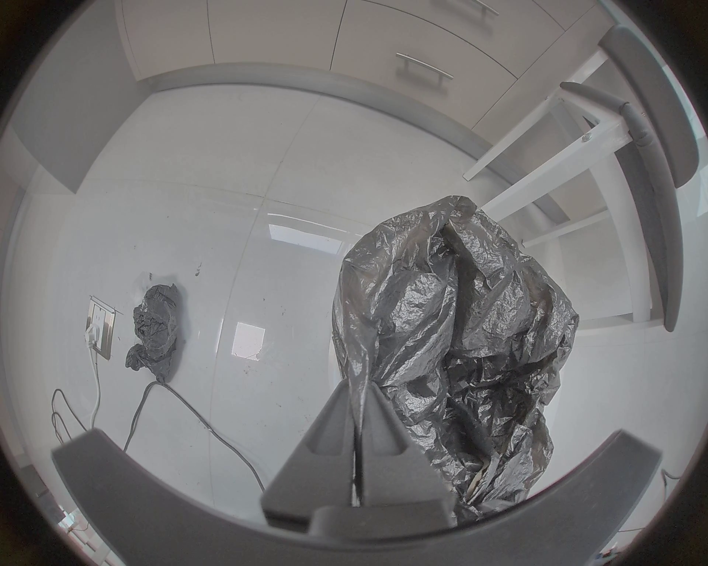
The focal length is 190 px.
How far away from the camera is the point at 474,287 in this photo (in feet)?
0.352

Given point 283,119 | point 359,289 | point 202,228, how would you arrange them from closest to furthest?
point 359,289 < point 202,228 < point 283,119

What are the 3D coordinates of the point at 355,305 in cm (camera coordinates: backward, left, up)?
(-8.7, -0.1, -1.1)

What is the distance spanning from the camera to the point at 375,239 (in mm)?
106

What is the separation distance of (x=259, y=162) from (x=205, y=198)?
14.5cm

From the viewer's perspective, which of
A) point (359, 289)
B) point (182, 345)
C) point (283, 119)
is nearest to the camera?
point (359, 289)

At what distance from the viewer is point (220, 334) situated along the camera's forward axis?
29.4 cm

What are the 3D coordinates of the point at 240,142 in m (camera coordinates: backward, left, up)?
(-0.366, 0.283, 0.351)

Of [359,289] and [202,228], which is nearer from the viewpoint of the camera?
[359,289]

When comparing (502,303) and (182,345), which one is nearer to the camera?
(502,303)

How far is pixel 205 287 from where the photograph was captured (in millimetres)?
300

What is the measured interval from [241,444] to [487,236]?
478 millimetres

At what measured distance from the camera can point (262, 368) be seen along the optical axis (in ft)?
0.991

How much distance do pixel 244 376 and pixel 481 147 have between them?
3.073ft

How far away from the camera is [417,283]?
0.093 meters

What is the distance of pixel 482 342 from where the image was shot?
111 mm

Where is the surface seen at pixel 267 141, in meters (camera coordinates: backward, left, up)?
(-0.384, 0.216, 0.353)

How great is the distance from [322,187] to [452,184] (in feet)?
1.306

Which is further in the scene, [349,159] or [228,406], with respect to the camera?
[349,159]

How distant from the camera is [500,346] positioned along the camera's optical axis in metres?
0.109

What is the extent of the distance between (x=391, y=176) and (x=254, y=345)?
19.53 inches

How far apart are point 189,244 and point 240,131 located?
1.081 feet

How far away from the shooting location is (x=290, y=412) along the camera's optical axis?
0.977 ft
